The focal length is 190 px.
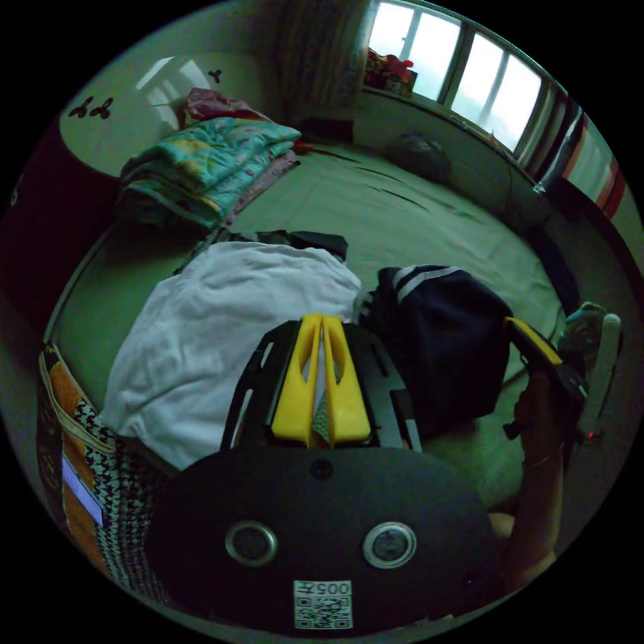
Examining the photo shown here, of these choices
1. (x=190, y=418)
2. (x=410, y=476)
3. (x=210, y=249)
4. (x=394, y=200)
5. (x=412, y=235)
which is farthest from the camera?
(x=394, y=200)

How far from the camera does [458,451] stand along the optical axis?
8.52 inches

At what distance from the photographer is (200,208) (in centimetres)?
27.9

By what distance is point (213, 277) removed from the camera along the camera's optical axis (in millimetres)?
231

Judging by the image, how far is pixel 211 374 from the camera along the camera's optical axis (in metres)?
0.201

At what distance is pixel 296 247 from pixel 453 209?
2.640 feet

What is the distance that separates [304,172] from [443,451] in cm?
84.5

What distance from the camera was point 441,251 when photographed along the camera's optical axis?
419 millimetres

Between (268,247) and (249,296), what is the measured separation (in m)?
0.090

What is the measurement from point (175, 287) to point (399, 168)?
116.9 centimetres

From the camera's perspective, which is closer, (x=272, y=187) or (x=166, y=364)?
(x=166, y=364)

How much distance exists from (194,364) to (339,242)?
28.7 centimetres

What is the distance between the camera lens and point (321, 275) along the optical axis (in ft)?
0.845

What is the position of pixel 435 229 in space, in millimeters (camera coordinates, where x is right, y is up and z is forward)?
(339, 301, 475)

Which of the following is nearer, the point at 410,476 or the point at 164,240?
the point at 410,476

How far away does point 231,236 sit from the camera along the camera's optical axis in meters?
0.294

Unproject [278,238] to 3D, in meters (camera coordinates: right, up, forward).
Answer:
(-0.074, 0.142, 0.279)

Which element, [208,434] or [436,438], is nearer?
[208,434]

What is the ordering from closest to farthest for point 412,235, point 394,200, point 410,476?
point 410,476
point 412,235
point 394,200

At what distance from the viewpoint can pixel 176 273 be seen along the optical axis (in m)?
0.253

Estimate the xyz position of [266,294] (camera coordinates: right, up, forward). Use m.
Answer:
(-0.074, 0.042, 0.233)

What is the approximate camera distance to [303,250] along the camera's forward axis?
0.268m

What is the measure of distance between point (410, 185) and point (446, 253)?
0.485 meters
